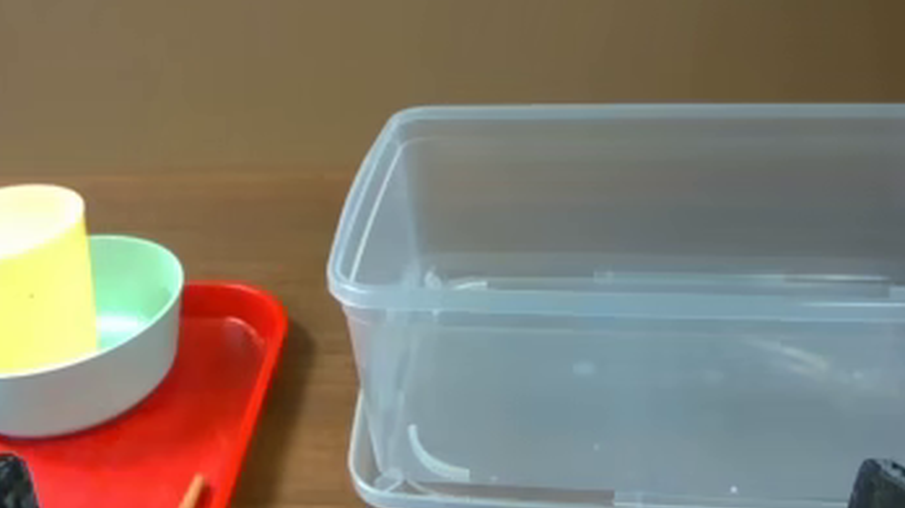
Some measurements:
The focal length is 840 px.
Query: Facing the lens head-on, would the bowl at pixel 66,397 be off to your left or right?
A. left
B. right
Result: B.
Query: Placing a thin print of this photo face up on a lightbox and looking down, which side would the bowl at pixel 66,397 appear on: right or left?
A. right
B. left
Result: B.
